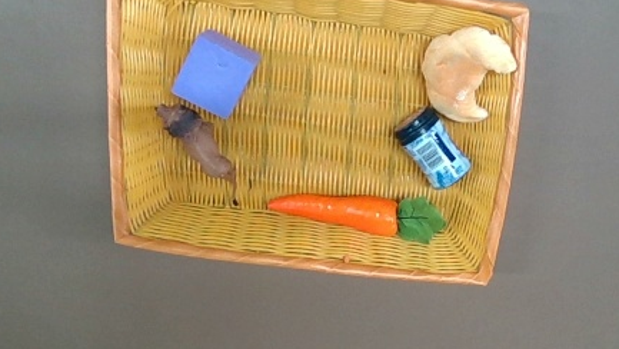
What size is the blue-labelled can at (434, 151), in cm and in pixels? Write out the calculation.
Actual span ≈ 8.2 cm
Edges: (410, 115), (455, 182)
Span in pixels = sqrt((455 - 410)^2 + (182 - 115)^2) = 81 px
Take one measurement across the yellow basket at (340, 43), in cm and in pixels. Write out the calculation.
Actual span ≈ 39.6 cm
Edges: (109, 98), (515, 148)
Span in pixels = sqrt((515 - 109)^2 + (148 - 98)^2) = 409 px
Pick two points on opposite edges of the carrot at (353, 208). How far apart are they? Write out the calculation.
Actual span ≈ 17.8 cm
Edges: (283, 197), (445, 224)
Span in pixels = sqrt((445 - 283)^2 + (224 - 197)^2) = 164 px
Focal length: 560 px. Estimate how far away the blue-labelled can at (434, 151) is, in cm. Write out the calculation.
Depth = focal length * actual span / span in pixels = 560 * 8.2 / 81 = 56.7 cm
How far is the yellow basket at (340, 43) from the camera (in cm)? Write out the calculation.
Depth = focal length * actual span / span in pixels = 560 * 39.6 / 409 = 54.2 cm
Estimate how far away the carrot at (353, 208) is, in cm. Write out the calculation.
Depth = focal length * actual span / span in pixels = 560 * 17.8 / 164 = 60.8 cm
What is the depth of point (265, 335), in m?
0.652
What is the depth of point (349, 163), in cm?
60.8
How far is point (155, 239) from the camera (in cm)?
56.4
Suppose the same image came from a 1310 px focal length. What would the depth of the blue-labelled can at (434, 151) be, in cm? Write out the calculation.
Depth = focal length * actual span / span in pixels = 1310 * 8.2 / 81 = 132.6 cm
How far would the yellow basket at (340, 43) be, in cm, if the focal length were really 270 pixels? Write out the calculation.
Depth = focal length * actual span / span in pixels = 270 * 39.6 / 409 = 26.1 cm
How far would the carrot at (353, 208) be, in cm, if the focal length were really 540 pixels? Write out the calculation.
Depth = focal length * actual span / span in pixels = 540 * 17.8 / 164 = 58.6 cm
